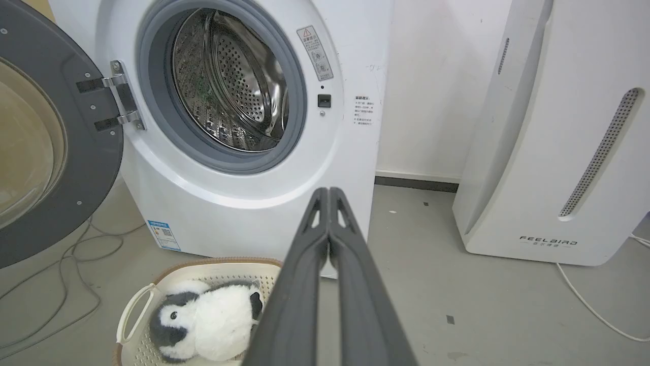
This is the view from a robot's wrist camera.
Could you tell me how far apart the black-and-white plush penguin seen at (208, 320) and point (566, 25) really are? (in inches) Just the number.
32.6
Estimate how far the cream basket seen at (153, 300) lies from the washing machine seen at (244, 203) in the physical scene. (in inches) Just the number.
10.2
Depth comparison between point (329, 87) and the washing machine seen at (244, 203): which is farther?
washing machine seen at (244, 203)
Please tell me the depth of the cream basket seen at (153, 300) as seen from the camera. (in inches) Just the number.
19.2
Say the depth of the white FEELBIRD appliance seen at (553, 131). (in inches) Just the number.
19.2
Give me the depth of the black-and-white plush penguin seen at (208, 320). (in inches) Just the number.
18.2
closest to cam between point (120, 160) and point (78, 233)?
point (120, 160)
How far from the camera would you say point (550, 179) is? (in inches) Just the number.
21.4
